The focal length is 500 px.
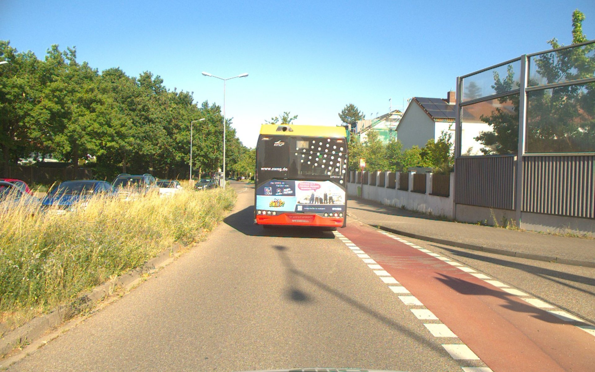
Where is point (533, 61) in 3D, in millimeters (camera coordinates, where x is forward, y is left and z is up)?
(16203, -7495, 3759)

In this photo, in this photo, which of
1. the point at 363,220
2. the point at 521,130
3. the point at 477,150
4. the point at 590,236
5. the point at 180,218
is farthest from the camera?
the point at 363,220

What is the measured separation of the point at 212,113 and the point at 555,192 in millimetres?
61540

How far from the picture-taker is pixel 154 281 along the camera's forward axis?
25.4ft

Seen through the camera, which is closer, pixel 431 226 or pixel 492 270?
pixel 492 270

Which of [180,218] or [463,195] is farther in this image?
[463,195]

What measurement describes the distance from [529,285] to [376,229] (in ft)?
33.2

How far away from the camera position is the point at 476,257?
456 inches

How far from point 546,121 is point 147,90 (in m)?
65.0

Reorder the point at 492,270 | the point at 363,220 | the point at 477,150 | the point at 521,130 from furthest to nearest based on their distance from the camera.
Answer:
the point at 363,220 > the point at 477,150 > the point at 521,130 > the point at 492,270

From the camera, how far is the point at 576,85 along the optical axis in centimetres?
1489

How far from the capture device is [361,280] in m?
8.29

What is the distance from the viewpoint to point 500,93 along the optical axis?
1782 cm

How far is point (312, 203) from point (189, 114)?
59.6 metres

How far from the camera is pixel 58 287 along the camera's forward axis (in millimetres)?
5459

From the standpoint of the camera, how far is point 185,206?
48.6ft

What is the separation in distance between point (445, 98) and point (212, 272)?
38.1 metres

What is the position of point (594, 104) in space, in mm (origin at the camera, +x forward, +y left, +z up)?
(15834, -9239, 2375)

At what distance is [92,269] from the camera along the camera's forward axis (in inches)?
255

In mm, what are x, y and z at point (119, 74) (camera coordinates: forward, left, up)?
(67627, 24729, 13931)

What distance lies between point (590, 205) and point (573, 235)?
973mm

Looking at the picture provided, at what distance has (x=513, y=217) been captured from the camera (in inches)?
665

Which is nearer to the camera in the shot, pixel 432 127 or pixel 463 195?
pixel 463 195
